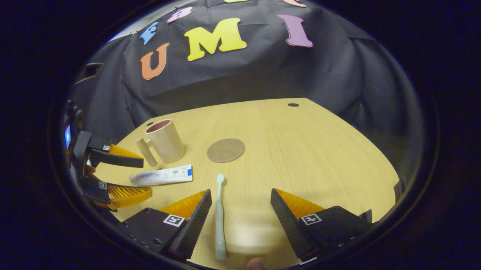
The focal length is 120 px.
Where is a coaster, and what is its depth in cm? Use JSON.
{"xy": [226, 150], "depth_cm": 27.4}
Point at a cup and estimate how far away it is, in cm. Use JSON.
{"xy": [164, 140], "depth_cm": 22.3}
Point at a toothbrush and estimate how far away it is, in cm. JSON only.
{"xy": [220, 217], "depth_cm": 12.7}
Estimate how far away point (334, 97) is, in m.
0.519
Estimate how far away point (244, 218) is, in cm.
13.1
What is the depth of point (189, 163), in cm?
24.7
